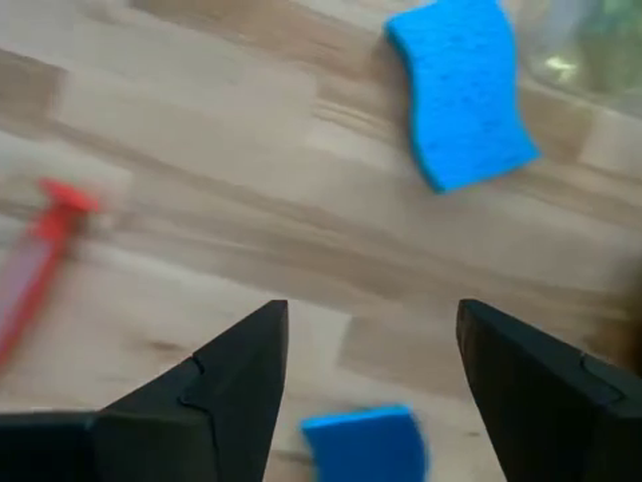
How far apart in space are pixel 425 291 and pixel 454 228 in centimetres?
4.2

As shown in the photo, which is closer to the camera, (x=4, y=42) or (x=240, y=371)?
(x=240, y=371)

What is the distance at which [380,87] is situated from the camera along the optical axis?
0.850ft

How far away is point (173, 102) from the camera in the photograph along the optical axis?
0.828 ft

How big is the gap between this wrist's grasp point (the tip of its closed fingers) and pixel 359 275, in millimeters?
151

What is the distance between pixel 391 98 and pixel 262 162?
0.086m

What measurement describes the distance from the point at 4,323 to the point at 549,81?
35.2 centimetres

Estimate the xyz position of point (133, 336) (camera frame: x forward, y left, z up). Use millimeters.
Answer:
(252, 108, -55)

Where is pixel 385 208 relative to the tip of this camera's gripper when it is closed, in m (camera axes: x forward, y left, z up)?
(0.151, -0.024, 0.038)

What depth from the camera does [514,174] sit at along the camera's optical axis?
0.264 metres

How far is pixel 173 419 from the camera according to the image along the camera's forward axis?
1.91 inches

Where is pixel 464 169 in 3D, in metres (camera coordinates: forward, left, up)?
(0.248, -0.084, 0.042)

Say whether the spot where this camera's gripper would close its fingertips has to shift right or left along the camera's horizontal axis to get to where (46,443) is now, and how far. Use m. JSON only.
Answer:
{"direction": "left", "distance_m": 0.038}

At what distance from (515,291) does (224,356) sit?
23.6 centimetres

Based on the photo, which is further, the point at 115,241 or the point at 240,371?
the point at 115,241

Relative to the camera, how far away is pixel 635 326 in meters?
0.269

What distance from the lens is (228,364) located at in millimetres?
71

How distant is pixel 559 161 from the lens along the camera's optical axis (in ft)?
0.871

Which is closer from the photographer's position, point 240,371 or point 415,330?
point 240,371

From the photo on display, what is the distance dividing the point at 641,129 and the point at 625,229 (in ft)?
0.216

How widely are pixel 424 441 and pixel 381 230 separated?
0.419 ft

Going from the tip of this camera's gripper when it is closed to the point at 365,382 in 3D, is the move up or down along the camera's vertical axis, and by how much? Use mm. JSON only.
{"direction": "down", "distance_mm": 67}

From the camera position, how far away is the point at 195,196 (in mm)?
254

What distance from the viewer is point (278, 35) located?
25.5 centimetres

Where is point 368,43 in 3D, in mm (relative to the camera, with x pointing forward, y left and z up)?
(258, -29, 119)
